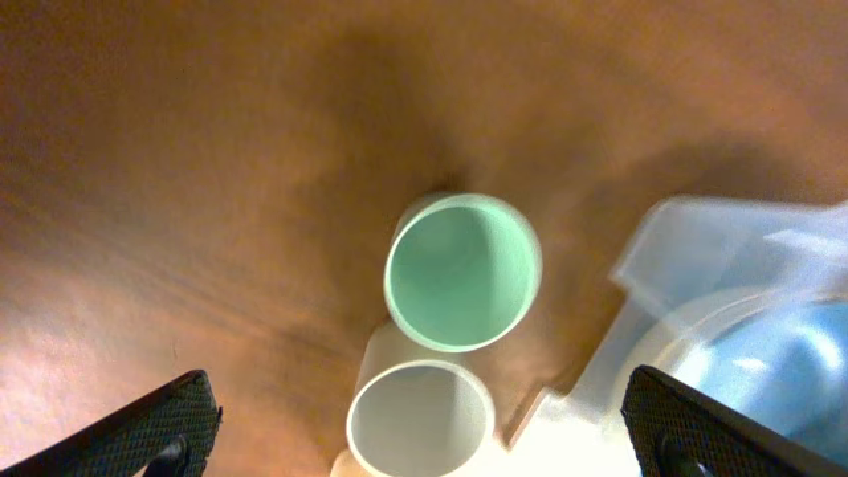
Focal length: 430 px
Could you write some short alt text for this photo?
Looking down at round, open-topped cups beside a pale translucent container on a brown surface, with dark gripper tips at the lower edges.
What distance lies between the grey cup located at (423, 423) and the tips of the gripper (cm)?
19.4 cm
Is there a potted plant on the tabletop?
No, there isn't.
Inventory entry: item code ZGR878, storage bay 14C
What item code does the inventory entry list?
ZGR878
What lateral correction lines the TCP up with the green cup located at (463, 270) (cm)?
right by 2.6 cm
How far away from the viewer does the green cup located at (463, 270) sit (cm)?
29.8 cm
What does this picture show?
It is a slightly blurry view of a pale green cup and a whitish cup close together on a brown surface, with a translucent container holding something blue on the right and dark gripper tips at the bottom corners.
